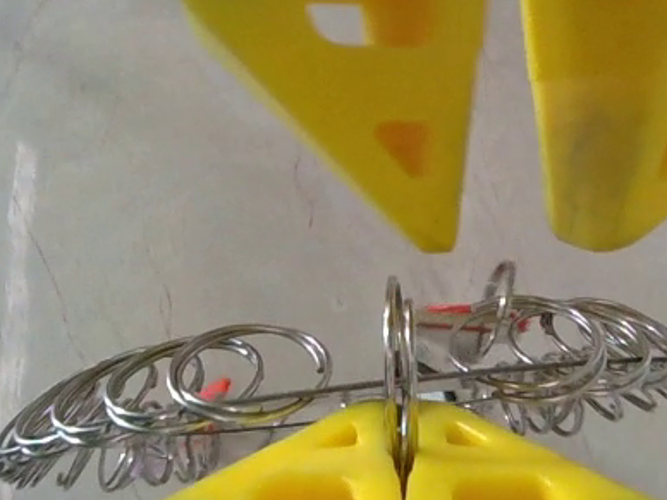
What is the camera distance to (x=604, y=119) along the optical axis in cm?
7.2

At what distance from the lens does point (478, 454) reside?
0.076 m

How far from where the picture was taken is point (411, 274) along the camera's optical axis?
0.299 m

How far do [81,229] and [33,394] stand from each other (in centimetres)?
6.7

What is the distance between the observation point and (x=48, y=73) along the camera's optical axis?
31.2 centimetres

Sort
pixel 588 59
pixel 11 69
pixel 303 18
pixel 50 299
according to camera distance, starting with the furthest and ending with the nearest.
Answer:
pixel 11 69 > pixel 50 299 > pixel 588 59 > pixel 303 18

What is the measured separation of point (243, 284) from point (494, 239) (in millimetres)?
114

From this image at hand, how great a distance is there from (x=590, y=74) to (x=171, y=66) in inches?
10.76

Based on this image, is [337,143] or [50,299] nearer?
[337,143]

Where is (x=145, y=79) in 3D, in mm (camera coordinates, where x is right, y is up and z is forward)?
(-87, 79, 314)

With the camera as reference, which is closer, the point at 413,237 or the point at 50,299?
the point at 413,237

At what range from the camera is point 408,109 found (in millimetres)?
59

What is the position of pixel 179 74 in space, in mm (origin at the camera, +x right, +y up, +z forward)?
(-72, 82, 316)

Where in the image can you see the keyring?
[397,349]

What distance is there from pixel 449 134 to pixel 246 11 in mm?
21

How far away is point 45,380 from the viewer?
10.88 inches

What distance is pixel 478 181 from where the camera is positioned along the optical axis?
0.314 m

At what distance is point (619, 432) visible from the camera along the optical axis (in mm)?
287
